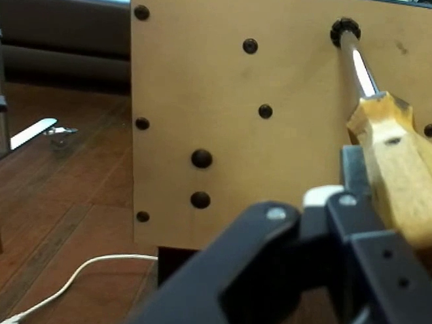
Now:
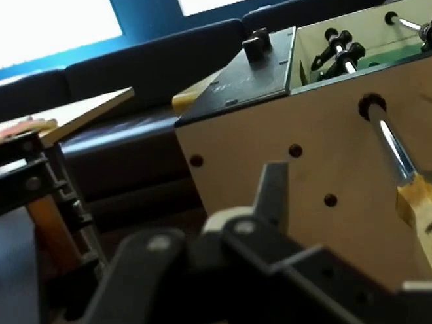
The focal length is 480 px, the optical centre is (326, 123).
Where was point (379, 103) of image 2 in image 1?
[354, 32]
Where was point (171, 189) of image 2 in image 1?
[98, 66]
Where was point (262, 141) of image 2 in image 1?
[220, 21]
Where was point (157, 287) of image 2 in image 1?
on the gripper
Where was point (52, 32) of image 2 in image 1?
out of view
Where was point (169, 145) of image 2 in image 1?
[112, 21]
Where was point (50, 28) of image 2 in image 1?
out of view
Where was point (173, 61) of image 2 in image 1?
out of view
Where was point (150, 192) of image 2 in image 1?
[74, 60]
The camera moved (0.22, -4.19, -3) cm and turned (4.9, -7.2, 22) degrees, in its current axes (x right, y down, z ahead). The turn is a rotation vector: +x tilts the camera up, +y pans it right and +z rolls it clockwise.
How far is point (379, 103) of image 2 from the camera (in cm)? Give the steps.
Match in image 1: (354, 32)
Lens distortion: small
With the camera's turn undone = (354, 32) rotated by (-4.9, 7.2, -22) degrees = (385, 57)
Shift in y = 57 - 103 = -46 px
Pixels from centre = 57 - 123 = -66 px
Depth = (focal length * move down - pixels from centre * move ahead) / shift = (480 * (-4.19) - (-66) * (-3)) / (-46) = (-2011.2 - 198) / (-46) = -2209.2 / (-46) = 48.0 cm
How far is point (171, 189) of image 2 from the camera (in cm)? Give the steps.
Match in image 1: (98, 66)
Lens distortion: small
With the camera's turn undone = (98, 66) rotated by (-4.9, 7.2, -22) degrees = (170, 182)
Shift in y = 182 - 189 = -7 px, too small to triangulate
Depth by eye ≈ 257.5 cm
